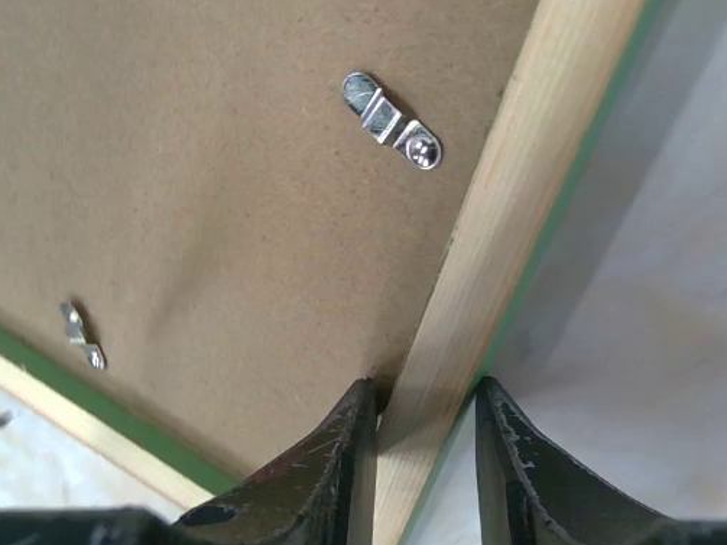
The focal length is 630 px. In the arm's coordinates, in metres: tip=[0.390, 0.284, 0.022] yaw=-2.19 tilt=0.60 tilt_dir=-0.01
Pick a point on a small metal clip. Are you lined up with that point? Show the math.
Small metal clip: pixel (415, 143)
Where the gripper would land, going straight down: (432, 389)
Error right in the picture ≈ 0.000 m
Error up in the picture ≈ 0.057 m
Picture right, in the arm's axes = (cos(yaw), sin(yaw)) = (cos(-2.19), sin(-2.19)) = (-0.580, -0.814)
Picture up, in the arm's axes = (-sin(yaw), cos(yaw)) = (0.814, -0.580)
Move = error right × picture right + error up × picture up = 0.000 × (-0.580, -0.814) + 0.057 × (0.814, -0.580) = (0.046, -0.033) m
New position = tip + move = (0.390, 0.284) + (0.046, -0.033) = (0.436, 0.251) m
Length of the move = √(0.046² + (-0.033)²) = 0.057 m
Lined up (within 0.02 m)? 0.057 ≥ 0.02, so no
